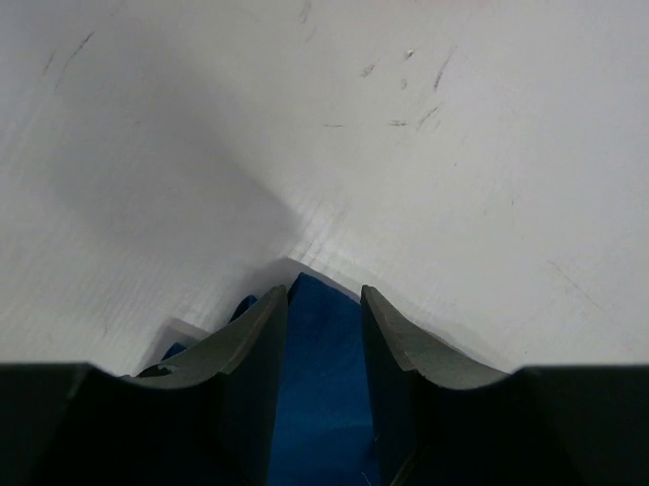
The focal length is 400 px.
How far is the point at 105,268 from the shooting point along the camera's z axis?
0.159 metres

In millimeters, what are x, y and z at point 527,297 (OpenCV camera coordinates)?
(128, 30, 251)

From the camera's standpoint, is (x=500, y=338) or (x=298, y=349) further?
(x=500, y=338)

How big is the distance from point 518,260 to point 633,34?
14.3cm

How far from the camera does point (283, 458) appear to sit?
20.5 centimetres

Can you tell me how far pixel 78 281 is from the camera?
15.7 centimetres

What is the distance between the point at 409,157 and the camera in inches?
7.67

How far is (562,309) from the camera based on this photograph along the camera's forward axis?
266 mm

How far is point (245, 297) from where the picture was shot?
0.183m

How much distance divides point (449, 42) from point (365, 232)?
98 mm

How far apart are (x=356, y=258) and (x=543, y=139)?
128mm

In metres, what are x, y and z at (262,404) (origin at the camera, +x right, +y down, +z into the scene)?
(-0.016, 0.039, 0.101)

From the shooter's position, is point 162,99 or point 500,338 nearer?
point 162,99

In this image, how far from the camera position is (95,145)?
147 mm

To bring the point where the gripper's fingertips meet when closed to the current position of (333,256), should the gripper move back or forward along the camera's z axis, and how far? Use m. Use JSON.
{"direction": "forward", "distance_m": 0.045}

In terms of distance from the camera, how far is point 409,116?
189mm

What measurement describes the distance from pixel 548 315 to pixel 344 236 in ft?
0.536

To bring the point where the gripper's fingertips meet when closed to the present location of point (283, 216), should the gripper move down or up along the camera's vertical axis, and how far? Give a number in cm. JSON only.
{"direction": "up", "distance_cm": 3.2}

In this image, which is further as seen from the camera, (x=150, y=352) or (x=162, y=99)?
(x=150, y=352)

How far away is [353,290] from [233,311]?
60 millimetres

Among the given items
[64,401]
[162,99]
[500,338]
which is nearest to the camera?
[64,401]

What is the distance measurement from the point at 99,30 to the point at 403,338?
5.73 inches

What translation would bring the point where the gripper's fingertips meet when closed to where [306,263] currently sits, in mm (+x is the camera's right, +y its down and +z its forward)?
(-8, -10, 41)

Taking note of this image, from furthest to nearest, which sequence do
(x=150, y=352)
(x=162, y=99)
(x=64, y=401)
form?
(x=150, y=352) → (x=162, y=99) → (x=64, y=401)

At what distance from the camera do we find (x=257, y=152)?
0.168m

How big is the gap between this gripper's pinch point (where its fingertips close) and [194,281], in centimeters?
6.1

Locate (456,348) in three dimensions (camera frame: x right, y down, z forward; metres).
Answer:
(0.079, 0.060, 0.240)
